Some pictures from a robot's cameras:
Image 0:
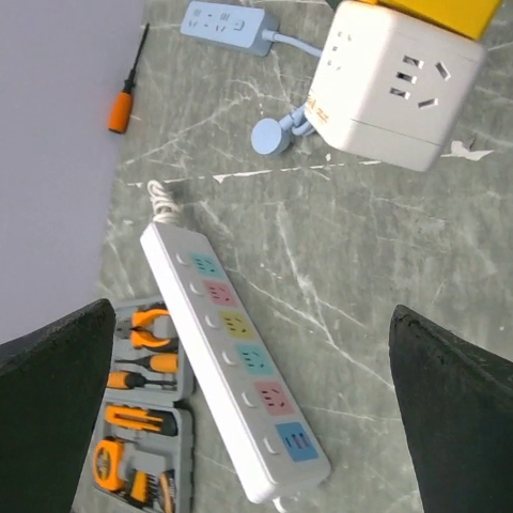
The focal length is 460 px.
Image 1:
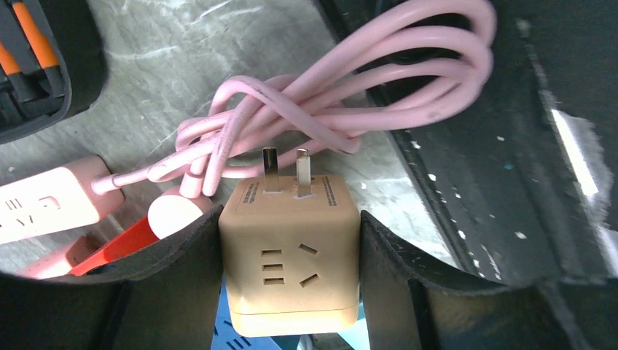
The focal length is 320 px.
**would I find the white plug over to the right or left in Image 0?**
right

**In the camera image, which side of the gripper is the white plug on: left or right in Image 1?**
left

